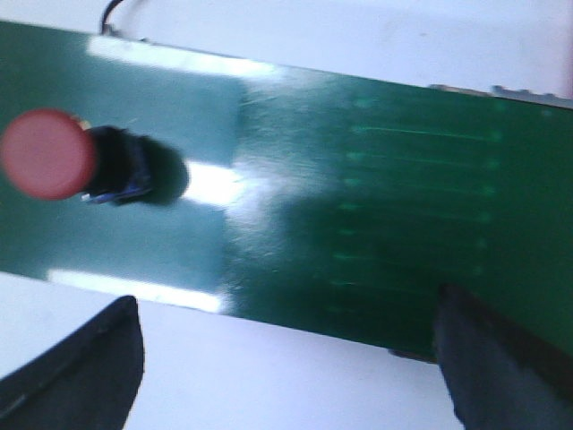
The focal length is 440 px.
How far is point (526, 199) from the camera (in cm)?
24.2
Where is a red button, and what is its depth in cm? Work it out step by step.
Position in the image: (48, 156)
Edge pixels: (15, 118), (79, 191)
Size in pixels = √((79 - 15)² + (191 - 118)²) = 97 px
Actual size ≈ 3.8 cm
Depth = focal length · actual size / size in pixels = 440 · 3.8 / 97 = 17.2 cm
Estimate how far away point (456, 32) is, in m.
0.312
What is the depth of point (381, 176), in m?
0.244
